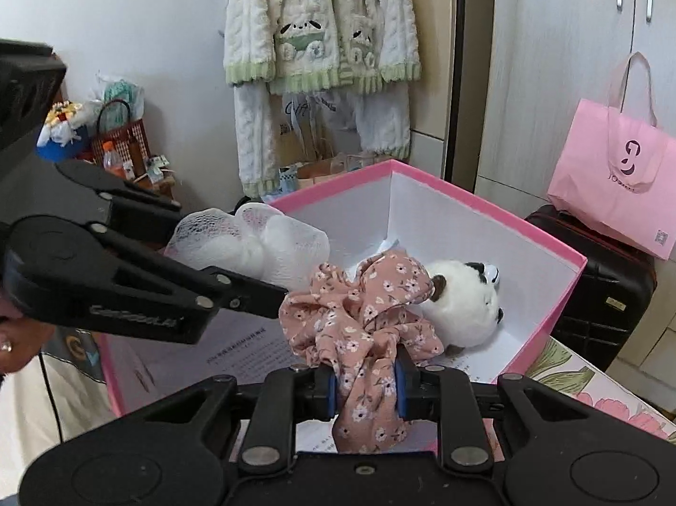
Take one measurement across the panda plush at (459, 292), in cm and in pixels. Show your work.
True size ≈ 6.5 cm
Edge pixels: (454, 346), (462, 262)
Size in pixels = sqrt((462 - 454)^2 + (346 - 262)^2) = 84 px
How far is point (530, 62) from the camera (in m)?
0.677
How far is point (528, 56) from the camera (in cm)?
67.0
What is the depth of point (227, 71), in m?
0.706
